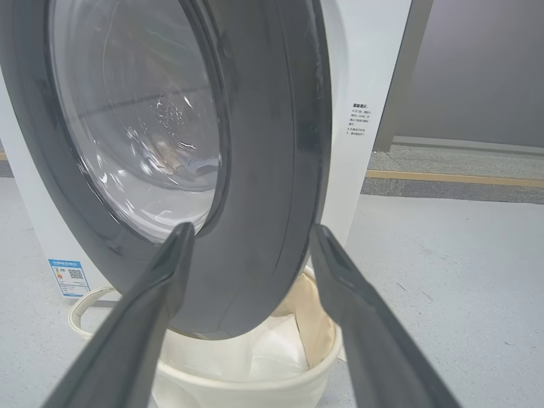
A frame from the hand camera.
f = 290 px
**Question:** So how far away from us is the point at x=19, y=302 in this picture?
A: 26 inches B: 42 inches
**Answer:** A

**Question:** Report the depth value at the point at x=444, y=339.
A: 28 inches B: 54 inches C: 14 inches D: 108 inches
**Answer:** A

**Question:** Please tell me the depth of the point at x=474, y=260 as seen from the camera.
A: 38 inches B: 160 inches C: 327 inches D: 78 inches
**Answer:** A

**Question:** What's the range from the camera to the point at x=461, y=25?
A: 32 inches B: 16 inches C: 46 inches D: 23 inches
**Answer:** C

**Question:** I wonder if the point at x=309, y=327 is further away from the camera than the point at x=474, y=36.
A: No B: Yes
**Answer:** A

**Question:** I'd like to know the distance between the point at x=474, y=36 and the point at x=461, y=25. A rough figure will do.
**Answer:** 3 inches.

